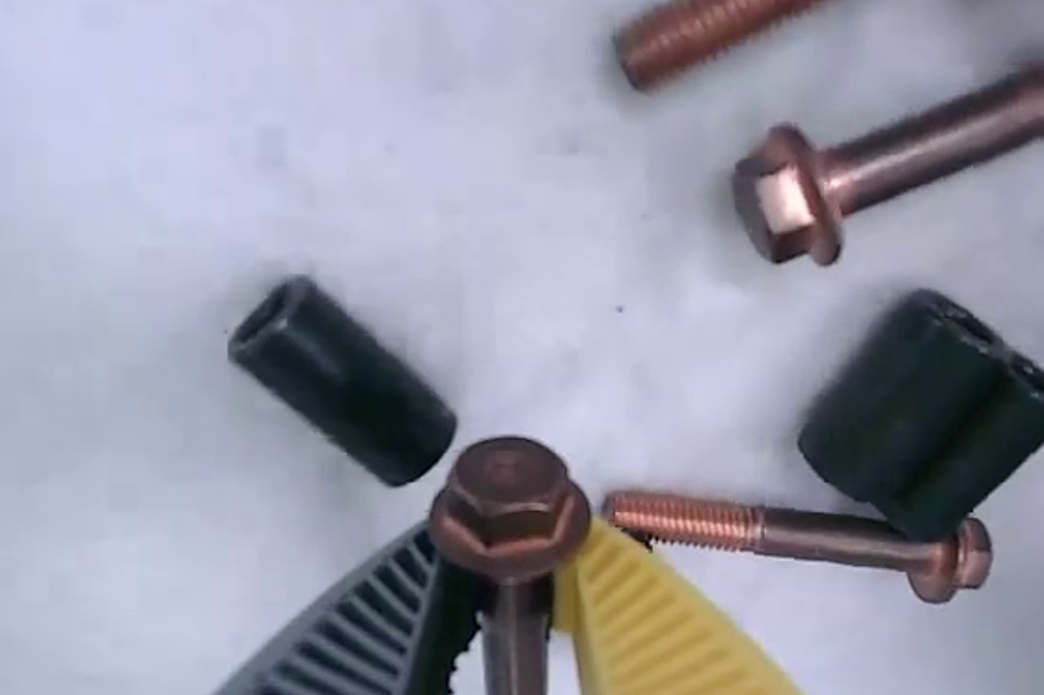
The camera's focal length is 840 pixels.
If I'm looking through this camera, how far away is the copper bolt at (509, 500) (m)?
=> about 0.107 metres
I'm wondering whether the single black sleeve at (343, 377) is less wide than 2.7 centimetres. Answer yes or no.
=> yes
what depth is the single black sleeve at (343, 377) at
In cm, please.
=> about 12.5 centimetres
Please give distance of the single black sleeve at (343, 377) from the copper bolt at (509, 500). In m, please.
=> about 0.035 metres
